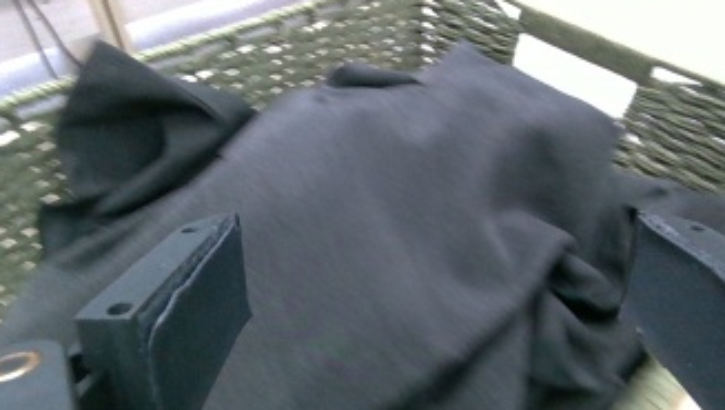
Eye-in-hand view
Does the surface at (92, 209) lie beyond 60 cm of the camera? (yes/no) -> No
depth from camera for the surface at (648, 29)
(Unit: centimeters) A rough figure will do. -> That's 52 cm.
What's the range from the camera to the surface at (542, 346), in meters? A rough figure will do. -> Roughly 0.19 m from the viewpoint.
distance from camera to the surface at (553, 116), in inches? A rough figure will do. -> It's about 8 in away.
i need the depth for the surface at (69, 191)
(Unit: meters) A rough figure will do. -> Roughly 0.23 m.
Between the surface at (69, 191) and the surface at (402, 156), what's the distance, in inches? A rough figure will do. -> Approximately 6 in.
